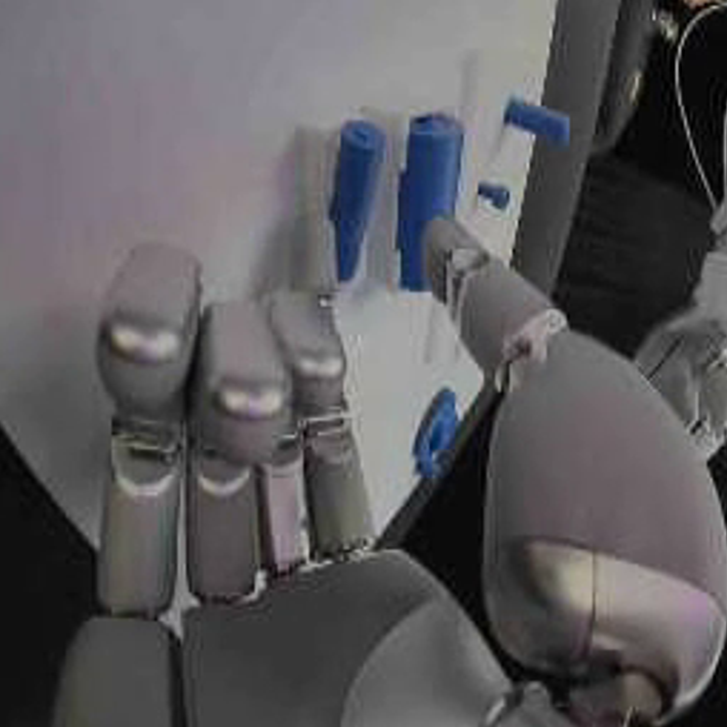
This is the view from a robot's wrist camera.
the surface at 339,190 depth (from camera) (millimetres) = 134
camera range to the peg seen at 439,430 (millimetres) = 350
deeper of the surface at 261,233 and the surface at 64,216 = surface at 261,233
